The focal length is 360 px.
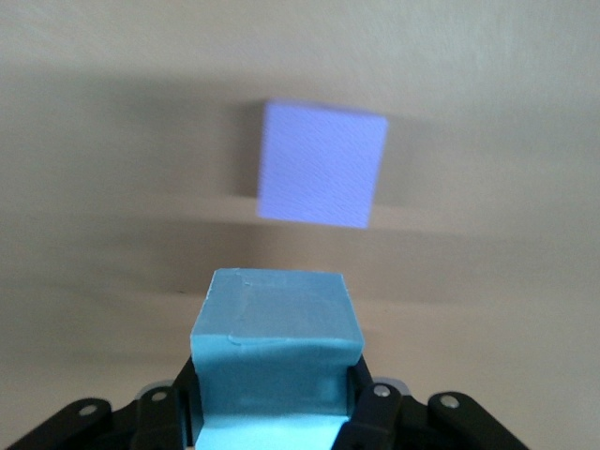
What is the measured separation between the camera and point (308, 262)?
0.280m

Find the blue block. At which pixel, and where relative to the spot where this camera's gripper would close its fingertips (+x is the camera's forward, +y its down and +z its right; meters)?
[277,352], offset (-0.037, -0.016, 0.002)

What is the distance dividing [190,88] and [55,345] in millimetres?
251

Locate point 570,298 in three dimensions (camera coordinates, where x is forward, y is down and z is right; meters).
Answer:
(0.294, 0.059, 0.220)

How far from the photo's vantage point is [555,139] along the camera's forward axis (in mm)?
243

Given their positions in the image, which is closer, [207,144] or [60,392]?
[207,144]

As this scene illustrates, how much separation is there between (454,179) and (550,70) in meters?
0.086

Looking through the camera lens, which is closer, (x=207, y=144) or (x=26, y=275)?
(x=207, y=144)

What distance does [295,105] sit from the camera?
0.761ft

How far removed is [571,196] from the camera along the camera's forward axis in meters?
0.259

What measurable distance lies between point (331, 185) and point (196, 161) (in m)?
0.105

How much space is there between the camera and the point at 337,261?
0.916 feet

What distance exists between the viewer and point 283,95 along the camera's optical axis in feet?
0.757

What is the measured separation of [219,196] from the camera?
25.8 centimetres

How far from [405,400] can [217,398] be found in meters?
0.066

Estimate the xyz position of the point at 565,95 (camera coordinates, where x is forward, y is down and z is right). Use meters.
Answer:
(0.232, -0.085, 0.170)

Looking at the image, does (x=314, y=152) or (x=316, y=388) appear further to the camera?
(x=314, y=152)

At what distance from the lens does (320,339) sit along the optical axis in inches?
4.96

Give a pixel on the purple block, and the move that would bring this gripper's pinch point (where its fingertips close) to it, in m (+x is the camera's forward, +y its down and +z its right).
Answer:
[322, 174], offset (0.029, -0.087, 0.021)
